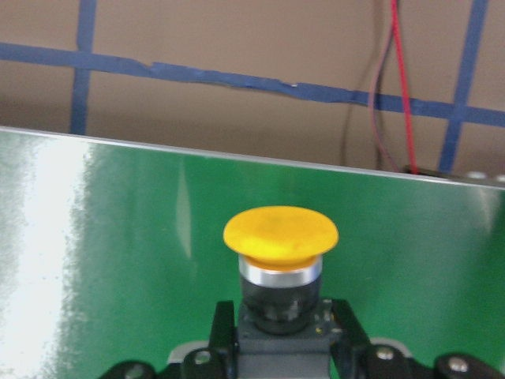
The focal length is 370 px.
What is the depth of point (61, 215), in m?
0.167
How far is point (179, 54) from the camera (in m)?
0.224
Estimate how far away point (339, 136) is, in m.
0.234
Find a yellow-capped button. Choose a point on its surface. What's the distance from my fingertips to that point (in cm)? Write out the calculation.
Where the fingertips would meet: pixel (281, 321), depth: about 16.0 cm
Yellow-capped button: pixel (278, 237), depth: about 13.5 cm
Ahead = object depth - fingertip depth = 13.5 - 16.0 = -2.5 cm
Right of the fingertips: about -0.3 cm
Down from the fingertips: about -4.0 cm
Straight-line distance = sqrt(ahead^2 + right^2 + down^2) = sqrt((-2.5)^2 + (-0.3)^2 + (-4.0)^2) = 4.7 cm
